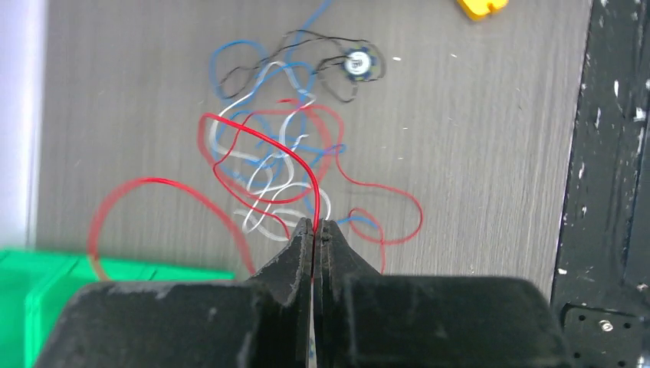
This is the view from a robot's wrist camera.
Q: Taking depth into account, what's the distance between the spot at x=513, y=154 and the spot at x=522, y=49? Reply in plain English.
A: The Euclidean distance from the spot at x=513, y=154 to the spot at x=522, y=49 measures 11.3cm.
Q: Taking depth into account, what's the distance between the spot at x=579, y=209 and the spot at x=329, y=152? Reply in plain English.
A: The Euclidean distance from the spot at x=579, y=209 to the spot at x=329, y=152 measures 27.6cm.
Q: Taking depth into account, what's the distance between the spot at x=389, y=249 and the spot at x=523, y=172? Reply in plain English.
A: The Euclidean distance from the spot at x=389, y=249 to the spot at x=523, y=172 measures 17.0cm.
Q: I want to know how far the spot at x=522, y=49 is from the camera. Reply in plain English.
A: The camera sees the spot at x=522, y=49 at a depth of 35.3cm.
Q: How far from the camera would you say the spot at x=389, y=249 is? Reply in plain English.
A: The z-distance from the camera to the spot at x=389, y=249 is 39.0cm.
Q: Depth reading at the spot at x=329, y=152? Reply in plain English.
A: Looking through the camera, the spot at x=329, y=152 is about 40.1cm away.
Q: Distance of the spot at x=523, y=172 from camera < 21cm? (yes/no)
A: no
